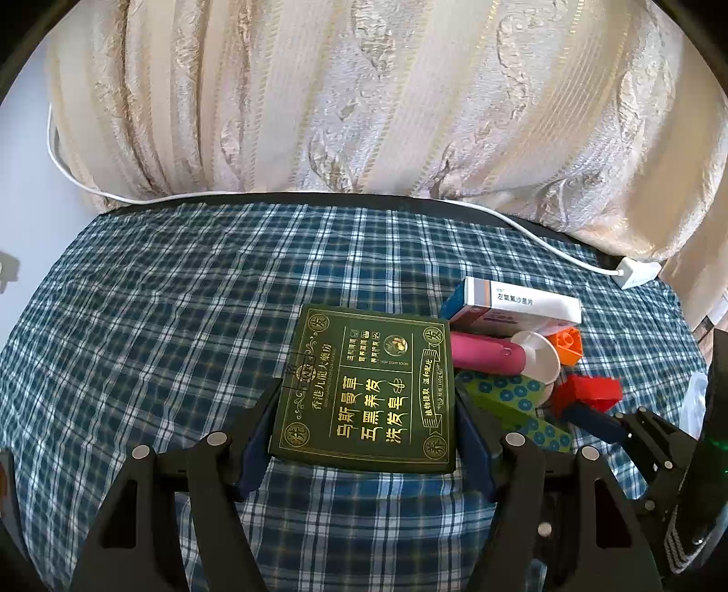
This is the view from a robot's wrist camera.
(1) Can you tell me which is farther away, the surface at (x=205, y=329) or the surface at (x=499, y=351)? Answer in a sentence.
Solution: I'd go with the surface at (x=205, y=329).
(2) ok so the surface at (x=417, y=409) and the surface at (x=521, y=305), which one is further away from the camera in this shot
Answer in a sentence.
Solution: The surface at (x=521, y=305) is more distant.
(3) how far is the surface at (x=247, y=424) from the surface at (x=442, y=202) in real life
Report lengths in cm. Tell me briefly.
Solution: Approximately 37.6cm.
